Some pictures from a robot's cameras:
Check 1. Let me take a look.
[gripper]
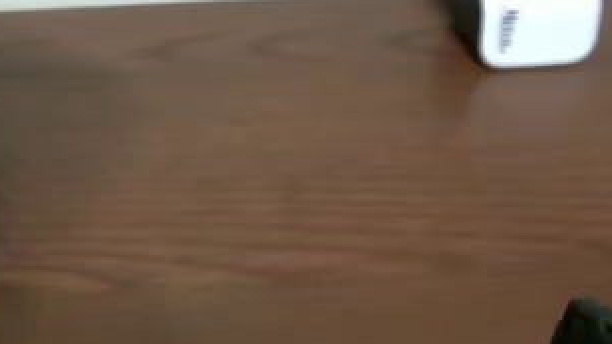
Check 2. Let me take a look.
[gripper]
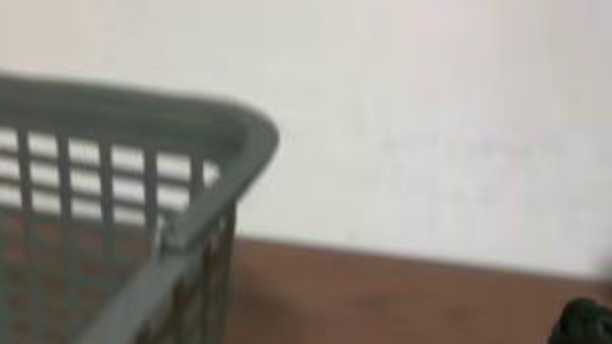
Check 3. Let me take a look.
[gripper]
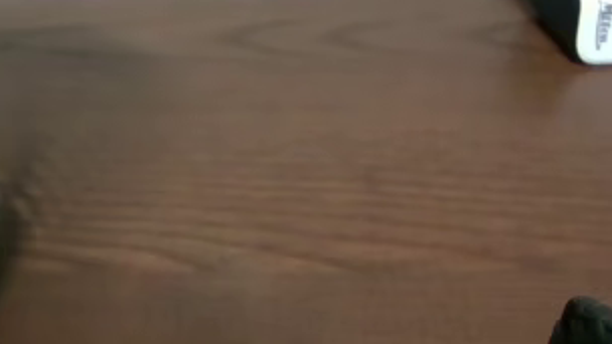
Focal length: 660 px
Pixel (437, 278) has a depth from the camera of 32.8 cm.
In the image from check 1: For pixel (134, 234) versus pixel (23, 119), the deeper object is pixel (23, 119).
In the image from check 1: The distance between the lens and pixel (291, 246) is 34.6 cm.
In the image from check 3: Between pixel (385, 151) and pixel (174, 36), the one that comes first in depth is pixel (385, 151).
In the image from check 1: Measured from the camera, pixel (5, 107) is 44.2 cm away.
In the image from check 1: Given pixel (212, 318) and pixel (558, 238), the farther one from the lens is pixel (558, 238).
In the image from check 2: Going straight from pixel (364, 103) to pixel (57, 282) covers 37.7 cm.
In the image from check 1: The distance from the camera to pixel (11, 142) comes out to 40.9 cm.
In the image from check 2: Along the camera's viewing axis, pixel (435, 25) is 67.9 cm out.
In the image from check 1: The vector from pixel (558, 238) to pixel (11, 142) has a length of 33.0 cm.
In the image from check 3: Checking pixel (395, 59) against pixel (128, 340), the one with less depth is pixel (128, 340).
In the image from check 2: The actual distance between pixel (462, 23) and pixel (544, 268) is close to 29.5 cm.
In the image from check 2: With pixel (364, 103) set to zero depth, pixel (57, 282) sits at -22.6 cm.
